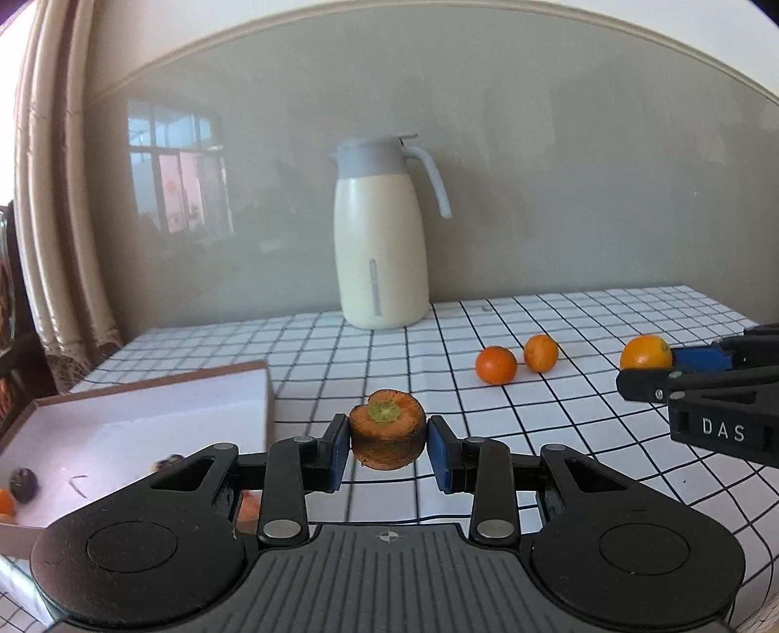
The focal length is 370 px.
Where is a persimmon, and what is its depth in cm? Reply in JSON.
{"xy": [387, 429], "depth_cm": 14.2}
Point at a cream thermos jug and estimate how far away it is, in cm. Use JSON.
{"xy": [382, 239], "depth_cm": 47.2}
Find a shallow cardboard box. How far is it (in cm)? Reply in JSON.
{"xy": [146, 414], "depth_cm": 33.4}
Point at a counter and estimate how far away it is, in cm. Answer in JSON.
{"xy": [609, 414], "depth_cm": 28.5}
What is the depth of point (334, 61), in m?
0.479
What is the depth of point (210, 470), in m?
0.079
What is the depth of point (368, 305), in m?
0.503
